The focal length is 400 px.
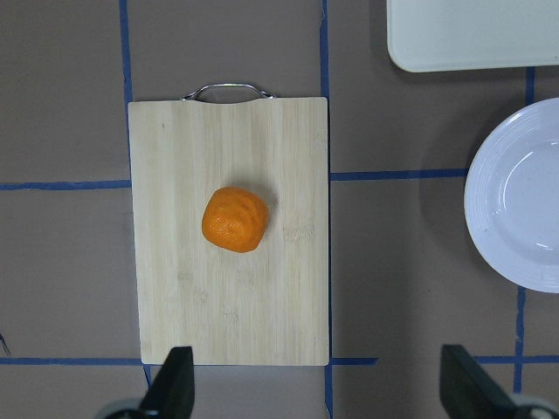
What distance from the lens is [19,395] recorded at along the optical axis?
54.8 cm

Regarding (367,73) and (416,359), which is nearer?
(367,73)

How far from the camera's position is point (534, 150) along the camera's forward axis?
1.546 feet

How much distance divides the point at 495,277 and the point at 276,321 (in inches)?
10.98

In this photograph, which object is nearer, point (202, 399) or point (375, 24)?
point (375, 24)

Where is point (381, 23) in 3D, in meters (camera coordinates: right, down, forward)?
(0.117, -0.221, 0.476)

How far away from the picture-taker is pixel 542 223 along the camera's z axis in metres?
0.488

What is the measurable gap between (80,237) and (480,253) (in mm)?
491

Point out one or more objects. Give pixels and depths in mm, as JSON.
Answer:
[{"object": "orange", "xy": [235, 219], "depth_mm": 430}]

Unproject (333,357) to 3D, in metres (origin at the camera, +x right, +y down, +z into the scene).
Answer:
(0.066, 0.189, 0.522)

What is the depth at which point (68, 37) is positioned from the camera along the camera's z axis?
494 millimetres

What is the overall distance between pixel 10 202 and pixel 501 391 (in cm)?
58.1

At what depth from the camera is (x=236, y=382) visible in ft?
1.744

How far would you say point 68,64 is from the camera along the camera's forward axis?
1.631ft

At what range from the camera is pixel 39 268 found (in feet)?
1.730

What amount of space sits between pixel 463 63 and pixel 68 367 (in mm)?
631

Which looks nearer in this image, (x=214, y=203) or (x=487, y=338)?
(x=214, y=203)

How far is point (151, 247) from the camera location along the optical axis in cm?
51.0
